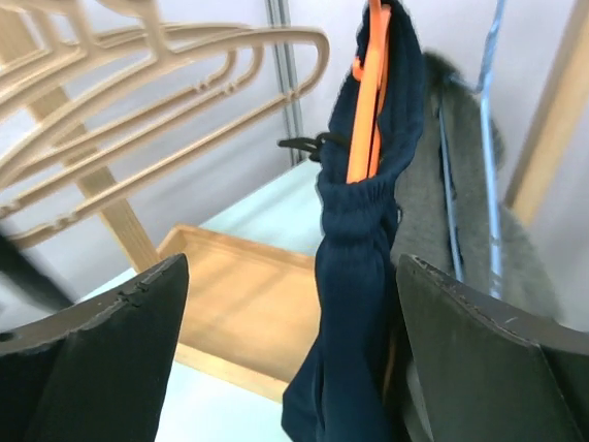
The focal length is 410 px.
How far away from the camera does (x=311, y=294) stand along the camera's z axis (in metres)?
0.722

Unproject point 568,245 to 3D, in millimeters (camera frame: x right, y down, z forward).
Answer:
(375, 33, 545)

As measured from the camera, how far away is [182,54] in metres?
0.365

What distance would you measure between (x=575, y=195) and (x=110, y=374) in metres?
0.574

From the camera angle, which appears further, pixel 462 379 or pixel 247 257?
pixel 247 257

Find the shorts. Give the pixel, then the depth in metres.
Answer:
(358, 297), 0.225 metres

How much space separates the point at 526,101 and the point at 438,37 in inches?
5.58

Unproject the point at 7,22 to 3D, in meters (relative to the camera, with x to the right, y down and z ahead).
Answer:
(-0.296, -0.205, 0.410)

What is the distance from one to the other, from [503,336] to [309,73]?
0.792 metres

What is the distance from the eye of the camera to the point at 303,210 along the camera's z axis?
0.866 metres

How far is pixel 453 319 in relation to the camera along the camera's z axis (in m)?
0.098

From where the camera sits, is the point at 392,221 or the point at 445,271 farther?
the point at 445,271

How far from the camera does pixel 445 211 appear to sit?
365 mm

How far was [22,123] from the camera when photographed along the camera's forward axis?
0.592 metres

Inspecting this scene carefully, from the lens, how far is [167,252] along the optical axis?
77.4 centimetres

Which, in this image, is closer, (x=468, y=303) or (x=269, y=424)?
(x=468, y=303)

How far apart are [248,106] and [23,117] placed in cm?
40.3

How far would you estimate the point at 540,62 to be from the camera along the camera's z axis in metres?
0.446

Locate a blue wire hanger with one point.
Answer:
[488, 58]
